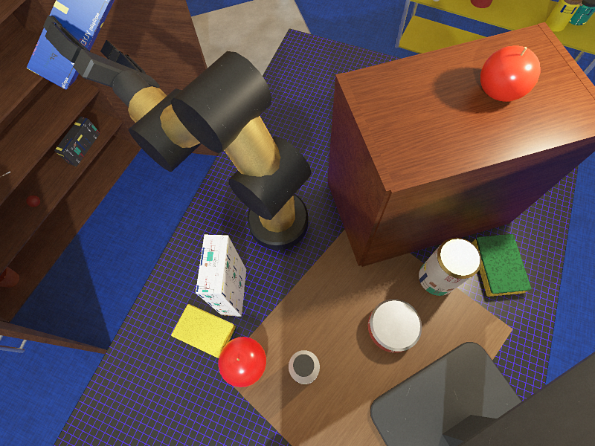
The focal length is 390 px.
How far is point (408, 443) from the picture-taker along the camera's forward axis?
0.597 meters

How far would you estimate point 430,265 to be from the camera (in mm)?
637

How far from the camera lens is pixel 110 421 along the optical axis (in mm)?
633

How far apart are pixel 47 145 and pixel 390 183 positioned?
1328 mm

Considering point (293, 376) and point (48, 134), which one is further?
point (48, 134)

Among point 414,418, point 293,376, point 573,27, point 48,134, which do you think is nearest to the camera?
point 293,376

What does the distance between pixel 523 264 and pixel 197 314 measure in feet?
1.880

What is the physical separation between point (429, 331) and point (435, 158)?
0.339m

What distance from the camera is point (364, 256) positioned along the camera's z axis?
0.671 m

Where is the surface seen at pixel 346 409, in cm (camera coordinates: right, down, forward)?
(7.8, 29.9, 62.8)

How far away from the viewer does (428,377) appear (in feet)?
2.077

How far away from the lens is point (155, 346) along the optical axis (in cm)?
67.8

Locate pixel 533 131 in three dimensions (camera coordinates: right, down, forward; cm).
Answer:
(28.9, -11.2, 47.8)

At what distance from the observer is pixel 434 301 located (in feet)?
2.267

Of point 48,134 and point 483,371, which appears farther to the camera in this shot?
point 48,134

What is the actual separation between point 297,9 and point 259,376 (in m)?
1.341

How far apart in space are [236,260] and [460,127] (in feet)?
1.249

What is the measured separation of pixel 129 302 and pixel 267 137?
4.006 ft

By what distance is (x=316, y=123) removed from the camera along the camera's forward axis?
0.854 m

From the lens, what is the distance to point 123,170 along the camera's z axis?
1736 mm

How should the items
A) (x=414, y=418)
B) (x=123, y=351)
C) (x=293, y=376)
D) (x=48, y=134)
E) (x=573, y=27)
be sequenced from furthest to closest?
(x=573, y=27)
(x=48, y=134)
(x=123, y=351)
(x=414, y=418)
(x=293, y=376)

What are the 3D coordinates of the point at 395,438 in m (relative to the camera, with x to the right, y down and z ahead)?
(0.150, 0.332, 0.600)
